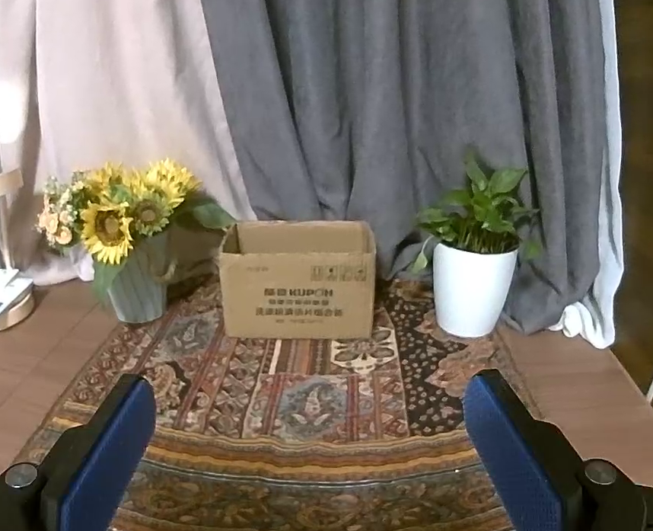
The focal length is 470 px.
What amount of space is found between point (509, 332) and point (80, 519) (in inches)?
29.99

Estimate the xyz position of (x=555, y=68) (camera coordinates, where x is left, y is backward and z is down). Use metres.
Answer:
(-0.342, -0.589, -0.286)

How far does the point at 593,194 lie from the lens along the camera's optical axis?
0.629m

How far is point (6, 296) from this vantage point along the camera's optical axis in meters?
0.736

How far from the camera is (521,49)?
2.013ft

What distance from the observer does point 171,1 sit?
2.281ft

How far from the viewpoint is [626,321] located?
63.3cm

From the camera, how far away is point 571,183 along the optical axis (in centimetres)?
63.3

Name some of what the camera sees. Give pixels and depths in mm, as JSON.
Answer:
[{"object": "open cardboard box", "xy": [299, 279], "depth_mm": 685}, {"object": "patterned rug", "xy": [309, 443], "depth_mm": 521}]

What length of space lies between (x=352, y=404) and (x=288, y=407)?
83 mm

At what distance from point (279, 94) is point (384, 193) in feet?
0.789

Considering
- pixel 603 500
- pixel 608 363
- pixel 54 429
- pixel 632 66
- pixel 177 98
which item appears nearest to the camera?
pixel 603 500

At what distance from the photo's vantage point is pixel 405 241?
34.13 inches

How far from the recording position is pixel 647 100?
54.3 centimetres

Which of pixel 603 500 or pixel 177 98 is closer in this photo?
pixel 603 500

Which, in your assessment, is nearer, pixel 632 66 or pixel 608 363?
pixel 632 66

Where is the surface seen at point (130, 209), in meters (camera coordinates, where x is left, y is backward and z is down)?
(0.284, -0.636, -0.080)

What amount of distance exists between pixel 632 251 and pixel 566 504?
27.83 inches
